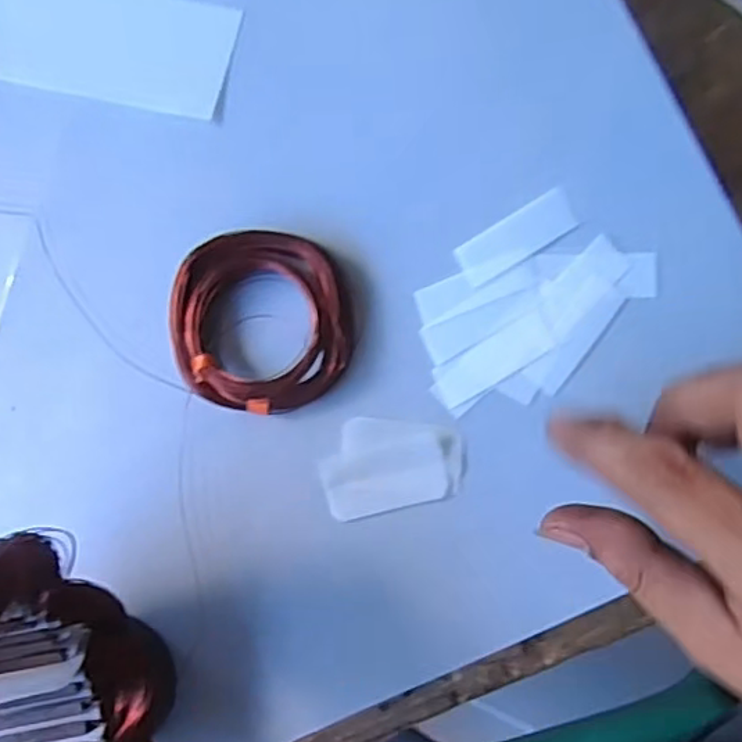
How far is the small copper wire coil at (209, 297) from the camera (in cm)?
27.7
